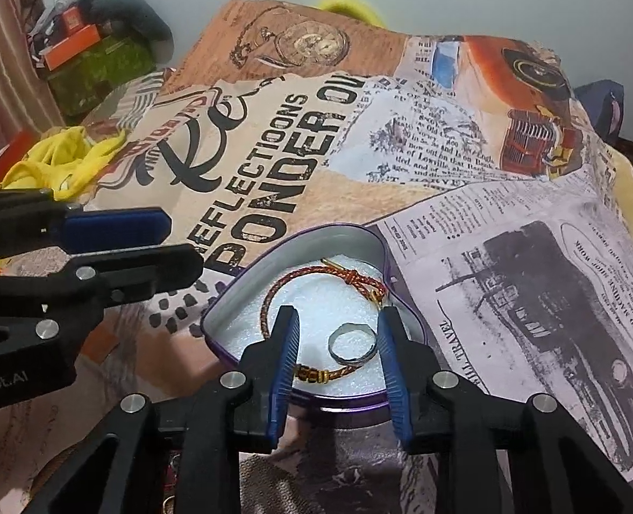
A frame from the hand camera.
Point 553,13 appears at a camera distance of 77.5 cm.
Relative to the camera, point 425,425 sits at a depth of 6.8 cm.
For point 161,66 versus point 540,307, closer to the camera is point 540,307.
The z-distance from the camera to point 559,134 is 29.7 cm.
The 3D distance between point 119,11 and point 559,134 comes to 171.1 cm.
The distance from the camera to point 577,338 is 13.7 cm.
